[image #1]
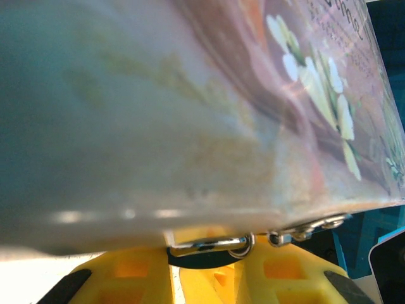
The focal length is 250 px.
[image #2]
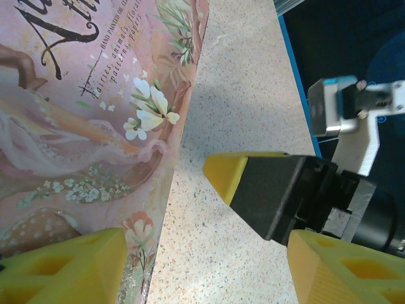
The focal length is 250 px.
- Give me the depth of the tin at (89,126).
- 10.7 cm or so.
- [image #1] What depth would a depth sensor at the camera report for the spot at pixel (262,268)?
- It's 6.5 cm away.
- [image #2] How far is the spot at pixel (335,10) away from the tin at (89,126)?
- Looks like 65.6 cm.
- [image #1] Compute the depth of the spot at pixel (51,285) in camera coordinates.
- It's 16.2 cm away.
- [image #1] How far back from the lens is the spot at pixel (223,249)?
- Roughly 7.1 cm.
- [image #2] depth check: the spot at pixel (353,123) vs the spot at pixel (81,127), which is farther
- I think the spot at pixel (353,123).
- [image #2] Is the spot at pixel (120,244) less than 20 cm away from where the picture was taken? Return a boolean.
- true
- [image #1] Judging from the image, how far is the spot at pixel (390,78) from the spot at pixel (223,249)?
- Somewhere around 63.9 cm.
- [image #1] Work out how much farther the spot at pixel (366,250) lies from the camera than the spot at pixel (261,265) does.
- The spot at pixel (366,250) is 45.5 cm farther back.
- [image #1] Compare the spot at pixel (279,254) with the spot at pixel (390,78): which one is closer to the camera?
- The spot at pixel (279,254), by the look of it.
